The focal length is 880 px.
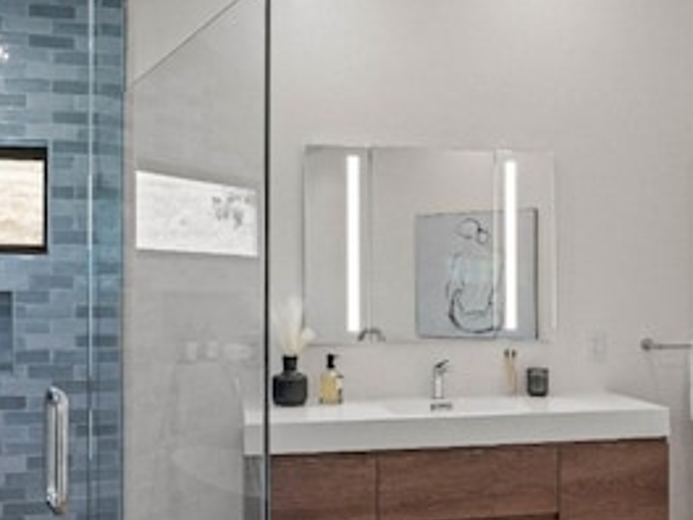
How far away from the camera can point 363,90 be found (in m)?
3.59

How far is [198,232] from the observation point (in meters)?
2.34

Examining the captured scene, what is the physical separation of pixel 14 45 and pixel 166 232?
66 centimetres

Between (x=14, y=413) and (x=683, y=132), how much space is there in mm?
2900

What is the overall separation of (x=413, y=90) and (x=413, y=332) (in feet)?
3.25

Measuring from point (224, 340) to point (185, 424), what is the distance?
0.28 metres

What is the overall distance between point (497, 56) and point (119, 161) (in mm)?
1825

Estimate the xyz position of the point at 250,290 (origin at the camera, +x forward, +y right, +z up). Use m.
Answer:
(2.20, -0.24, -0.08)

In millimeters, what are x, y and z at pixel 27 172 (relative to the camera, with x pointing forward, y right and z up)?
(2480, -875, 240)

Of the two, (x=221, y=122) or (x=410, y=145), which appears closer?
(x=221, y=122)

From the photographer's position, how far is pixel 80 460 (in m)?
2.54

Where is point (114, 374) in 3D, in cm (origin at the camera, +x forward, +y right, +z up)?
(261, -68, -34)

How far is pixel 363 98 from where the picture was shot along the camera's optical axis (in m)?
3.59

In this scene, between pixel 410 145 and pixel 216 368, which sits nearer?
pixel 216 368

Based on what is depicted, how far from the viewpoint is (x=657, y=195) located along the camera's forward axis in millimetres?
3766

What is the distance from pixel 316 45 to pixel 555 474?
6.27 feet

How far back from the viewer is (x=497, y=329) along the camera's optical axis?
3632 millimetres

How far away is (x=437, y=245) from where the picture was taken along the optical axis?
361 centimetres

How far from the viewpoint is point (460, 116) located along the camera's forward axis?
367 centimetres

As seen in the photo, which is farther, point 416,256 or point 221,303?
point 416,256

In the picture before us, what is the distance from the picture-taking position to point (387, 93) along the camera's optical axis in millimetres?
3605
